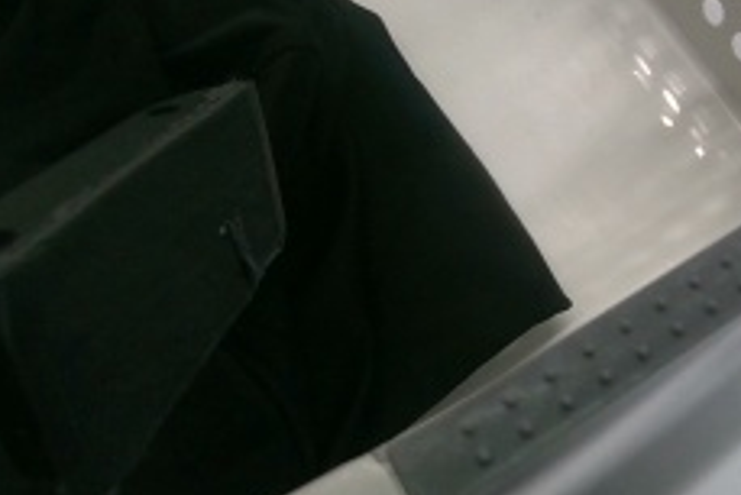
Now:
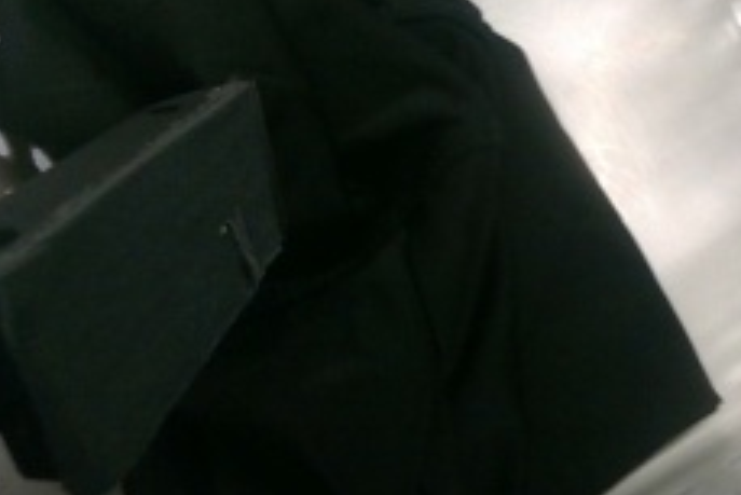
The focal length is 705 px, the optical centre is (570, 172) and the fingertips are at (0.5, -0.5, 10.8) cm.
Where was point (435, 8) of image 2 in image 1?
out of view
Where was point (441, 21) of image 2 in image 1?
out of view
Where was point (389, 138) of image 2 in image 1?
[219, 49]
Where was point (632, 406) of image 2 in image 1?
[482, 312]
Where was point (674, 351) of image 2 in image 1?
[527, 267]
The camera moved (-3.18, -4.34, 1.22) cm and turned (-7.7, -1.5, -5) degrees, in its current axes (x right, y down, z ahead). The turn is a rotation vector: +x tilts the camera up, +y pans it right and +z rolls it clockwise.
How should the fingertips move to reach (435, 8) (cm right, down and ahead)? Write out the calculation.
Same point in image 1: out of view, so can't triangulate
Depth ≈ 15.1 cm
Right of the camera = (x − centre x) × depth ÷ focal length = (435 − 570) × 15.1 ÷ 705 = -2.9 cm
Down from the camera = (y − centre y) × depth ÷ focal length = (8 − 172) × 15.1 ÷ 705 = -3.5 cm
From the fingertips = (right, down, depth) − fingertips = (-2.9, -3.5, 15.1) − (0.5, -0.5, 10.8) = (-3.4, -3.0, 4.3) cm
Between the fingers? no
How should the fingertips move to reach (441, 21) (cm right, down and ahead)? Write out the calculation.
Same point in image 1: out of view, so can't triangulate
Depth ≈ 15.0 cm
Right of the camera = (x − centre x) × depth ÷ focal length = (441 − 570) × 15.0 ÷ 705 = -2.7 cm
Down from the camera = (y − centre y) × depth ÷ focal length = (21 − 172) × 15.0 ÷ 705 = -3.2 cm
From the fingertips = (right, down, depth) − fingertips = (-2.7, -3.2, 15.0) − (0.5, -0.5, 10.8) = (-3.2, -2.7, 4.2) cm
Between the fingers? no
